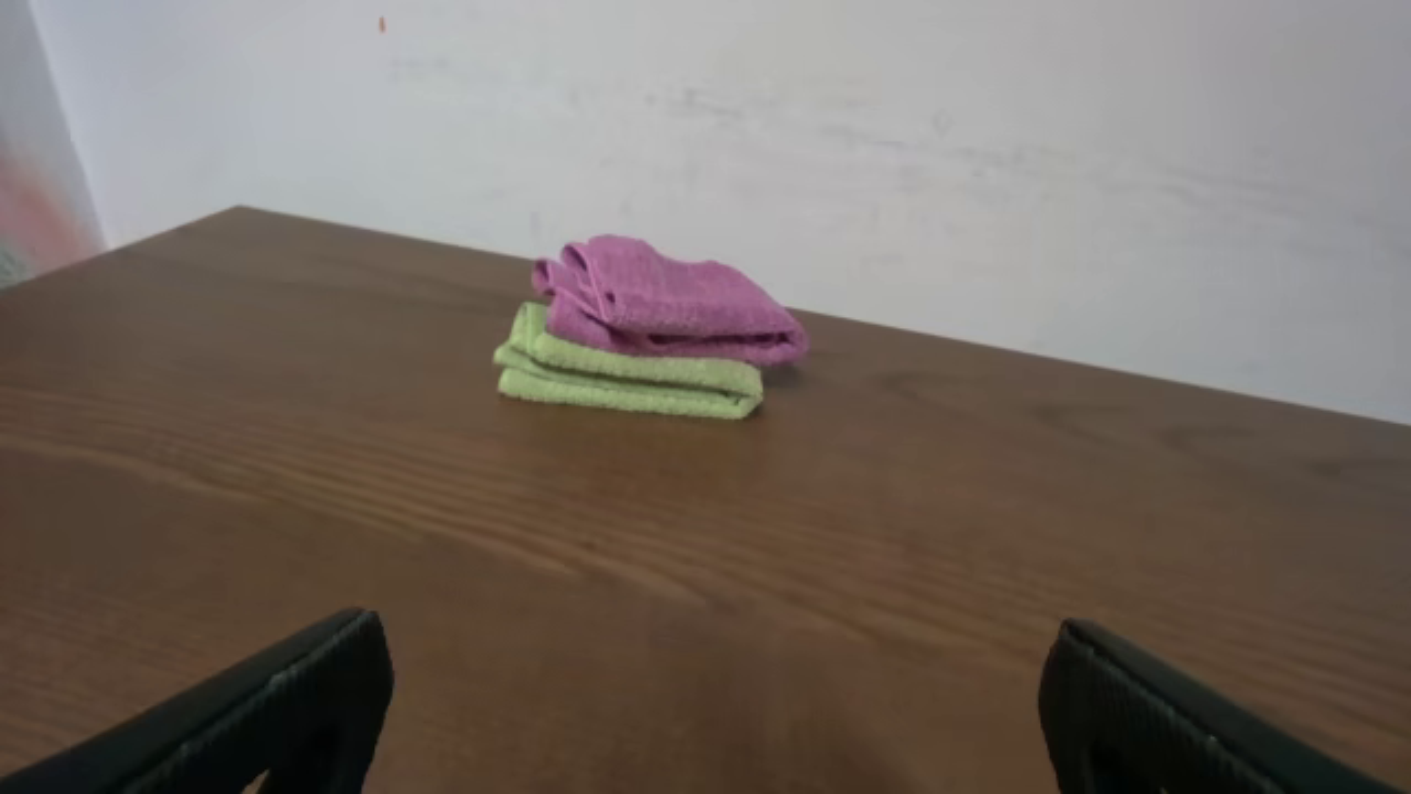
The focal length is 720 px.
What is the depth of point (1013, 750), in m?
0.279
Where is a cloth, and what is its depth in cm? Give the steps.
Position in the image: (565, 373)
Edge pixels: (504, 344), (747, 414)
Apparent size = √((747 - 504)² + (414 - 344)²) = 253 px
Actual size ≈ 15.7 cm
Depth = focal length × actual size / apparent size = 720 × 15.7 / 253 = 44.7 cm
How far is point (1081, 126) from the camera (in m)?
0.550
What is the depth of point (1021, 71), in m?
0.541
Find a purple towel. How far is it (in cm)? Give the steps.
Position in the image: (644, 305)
Edge pixels: (537, 288), (783, 308)
Apparent size = √((783 - 537)² + (308 - 288)²) = 247 px
Actual size ≈ 15.5 cm
Depth = focal length × actual size / apparent size = 720 × 15.5 / 247 = 45.2 cm
